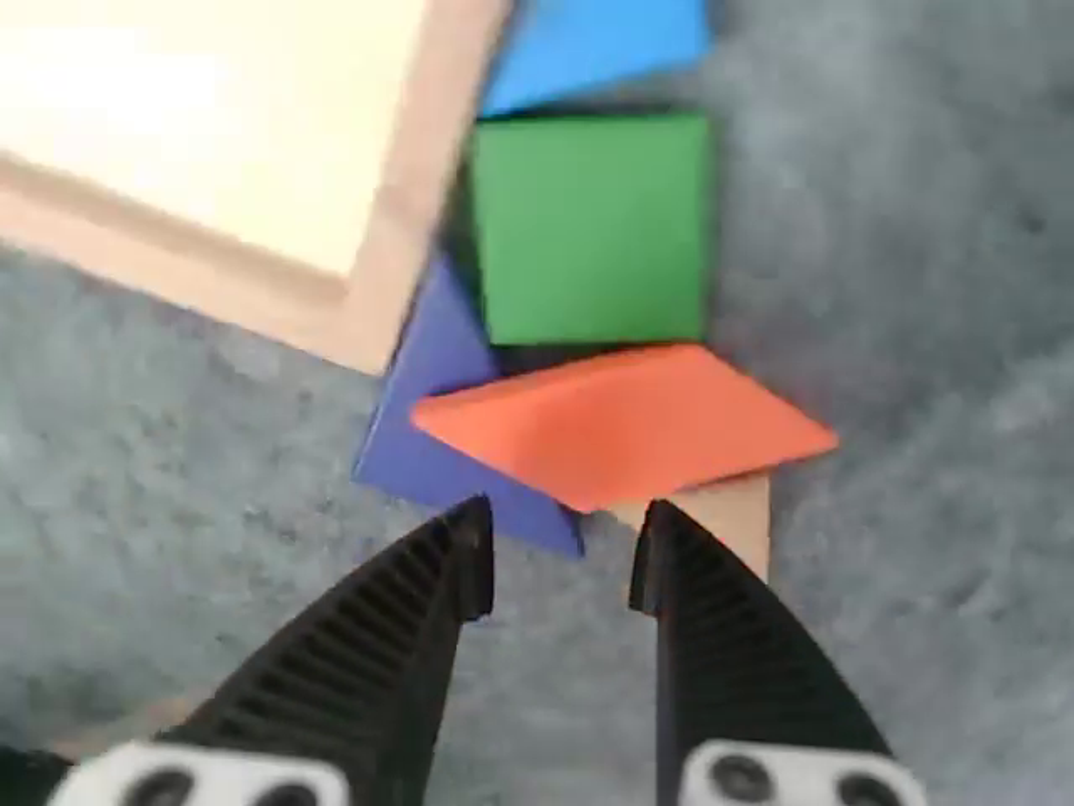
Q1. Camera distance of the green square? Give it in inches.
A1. 4.5 inches

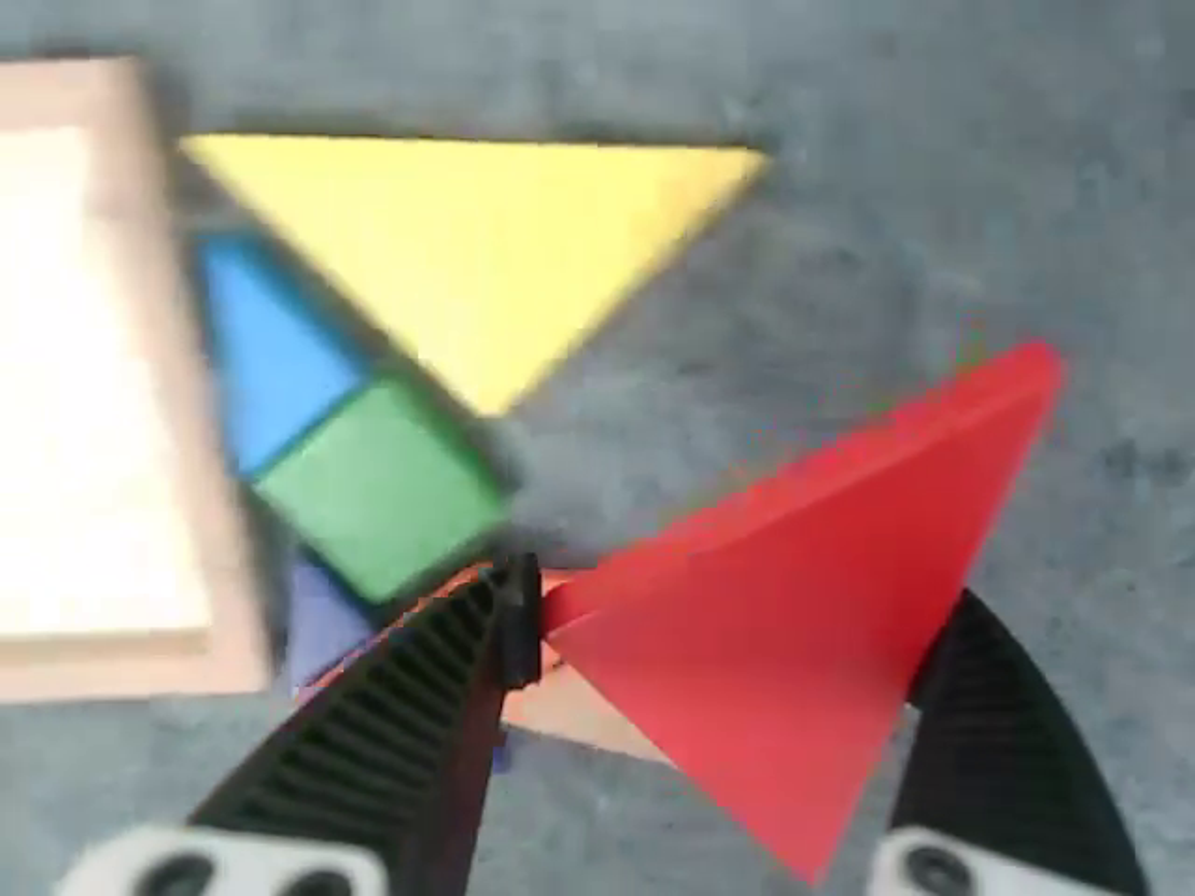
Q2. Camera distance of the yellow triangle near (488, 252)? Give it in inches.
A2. 5.9 inches

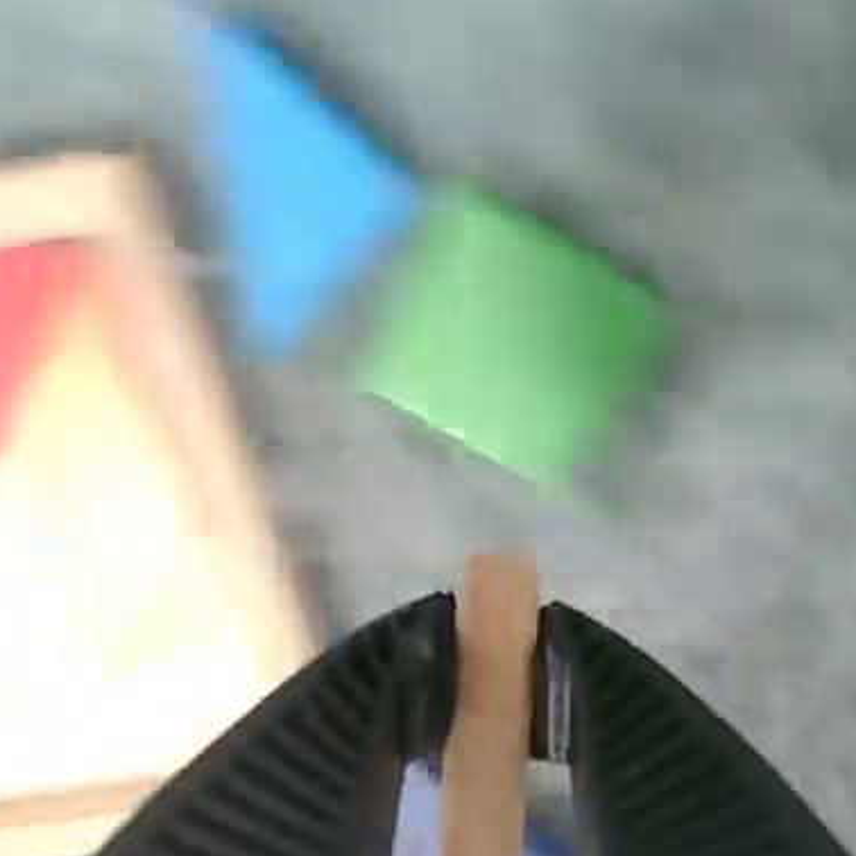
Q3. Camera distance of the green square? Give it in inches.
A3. 6.1 inches

